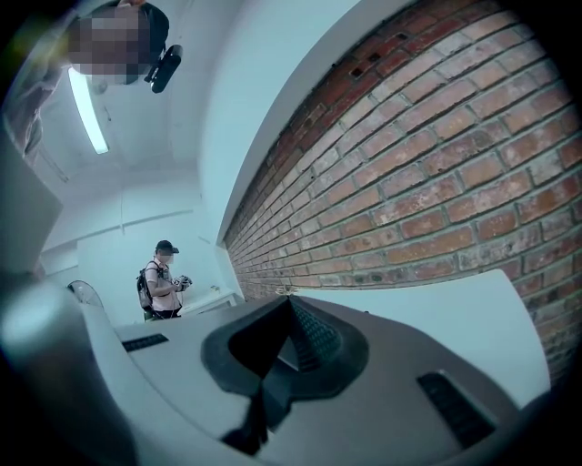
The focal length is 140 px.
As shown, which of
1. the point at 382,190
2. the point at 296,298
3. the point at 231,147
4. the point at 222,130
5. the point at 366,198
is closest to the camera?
the point at 296,298

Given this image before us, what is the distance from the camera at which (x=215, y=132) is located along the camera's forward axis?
3.031 feet

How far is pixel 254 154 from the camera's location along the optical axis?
1.883 ft

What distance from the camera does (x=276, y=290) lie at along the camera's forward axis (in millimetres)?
935

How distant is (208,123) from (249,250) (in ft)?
4.53

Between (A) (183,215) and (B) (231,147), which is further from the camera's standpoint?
(A) (183,215)

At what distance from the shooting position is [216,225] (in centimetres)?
146.2

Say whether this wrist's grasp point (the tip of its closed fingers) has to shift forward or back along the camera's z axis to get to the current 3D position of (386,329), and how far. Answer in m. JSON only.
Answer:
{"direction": "back", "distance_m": 0.051}

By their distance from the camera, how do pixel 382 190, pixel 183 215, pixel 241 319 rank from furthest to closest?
pixel 183 215 → pixel 382 190 → pixel 241 319

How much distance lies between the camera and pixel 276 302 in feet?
0.31

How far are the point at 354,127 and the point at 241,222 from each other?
1.10 metres

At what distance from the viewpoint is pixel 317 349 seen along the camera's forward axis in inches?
2.69

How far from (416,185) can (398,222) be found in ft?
0.33

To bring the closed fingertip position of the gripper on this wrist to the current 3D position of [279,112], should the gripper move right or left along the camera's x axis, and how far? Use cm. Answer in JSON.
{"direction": "left", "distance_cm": 3.7}

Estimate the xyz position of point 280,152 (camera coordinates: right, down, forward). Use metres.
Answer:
(-0.053, -0.363, 0.588)

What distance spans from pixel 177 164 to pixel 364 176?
3.13m

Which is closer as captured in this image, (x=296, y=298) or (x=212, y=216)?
(x=296, y=298)

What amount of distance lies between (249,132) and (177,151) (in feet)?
7.94

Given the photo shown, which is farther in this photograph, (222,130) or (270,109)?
(222,130)

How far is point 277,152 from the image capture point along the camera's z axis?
23.67 inches

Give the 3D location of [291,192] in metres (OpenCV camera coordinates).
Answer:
(-0.002, -0.168, 0.594)

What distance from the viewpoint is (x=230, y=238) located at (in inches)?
65.04

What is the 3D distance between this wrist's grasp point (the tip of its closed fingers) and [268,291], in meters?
1.07

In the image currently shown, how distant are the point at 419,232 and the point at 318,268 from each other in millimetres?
394

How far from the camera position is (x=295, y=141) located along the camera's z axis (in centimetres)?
50.3

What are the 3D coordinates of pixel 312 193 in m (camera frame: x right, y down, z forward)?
(0.078, -0.140, 0.507)

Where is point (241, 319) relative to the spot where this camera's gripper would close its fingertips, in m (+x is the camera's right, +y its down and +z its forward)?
(-0.023, 0.000, -0.035)
